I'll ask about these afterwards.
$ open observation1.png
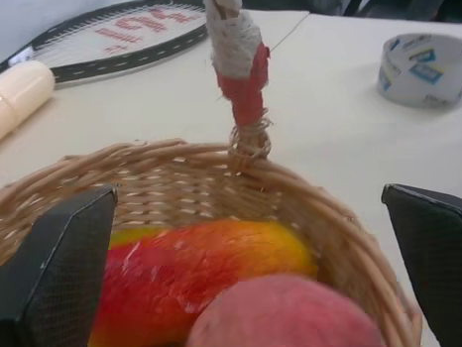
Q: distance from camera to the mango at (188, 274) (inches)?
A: ~6.2in
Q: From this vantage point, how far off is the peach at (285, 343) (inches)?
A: ~4.3in
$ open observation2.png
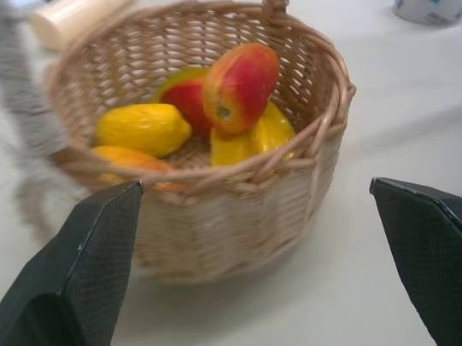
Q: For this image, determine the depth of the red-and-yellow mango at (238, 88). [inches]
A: ~8.5in
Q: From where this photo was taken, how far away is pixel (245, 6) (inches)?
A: ~10.0in
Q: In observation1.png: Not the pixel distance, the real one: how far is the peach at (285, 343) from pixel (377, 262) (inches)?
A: ~2.2in
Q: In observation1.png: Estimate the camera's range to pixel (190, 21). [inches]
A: ~27.1in
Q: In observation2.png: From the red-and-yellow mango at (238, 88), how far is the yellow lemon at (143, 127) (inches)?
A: ~3.3in
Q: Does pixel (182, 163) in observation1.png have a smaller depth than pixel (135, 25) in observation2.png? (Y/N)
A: Y
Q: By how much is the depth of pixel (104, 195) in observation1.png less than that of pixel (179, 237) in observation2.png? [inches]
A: 2.4in
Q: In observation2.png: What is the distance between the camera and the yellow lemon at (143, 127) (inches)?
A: ~10.0in
